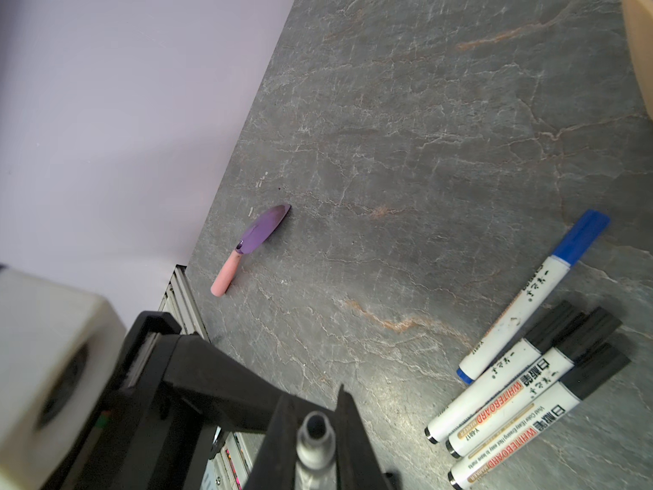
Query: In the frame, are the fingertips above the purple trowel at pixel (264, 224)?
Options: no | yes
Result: no
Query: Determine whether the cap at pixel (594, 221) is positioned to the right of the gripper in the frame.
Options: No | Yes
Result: Yes
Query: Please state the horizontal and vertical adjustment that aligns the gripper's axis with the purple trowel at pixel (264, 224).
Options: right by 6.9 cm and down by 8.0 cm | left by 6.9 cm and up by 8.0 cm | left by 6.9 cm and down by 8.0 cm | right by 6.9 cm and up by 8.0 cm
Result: left by 6.9 cm and down by 8.0 cm
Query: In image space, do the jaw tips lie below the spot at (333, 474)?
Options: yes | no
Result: no
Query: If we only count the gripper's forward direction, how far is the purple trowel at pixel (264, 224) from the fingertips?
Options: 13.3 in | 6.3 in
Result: 13.3 in
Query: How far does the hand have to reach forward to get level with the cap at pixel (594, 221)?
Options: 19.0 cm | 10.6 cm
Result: 10.6 cm
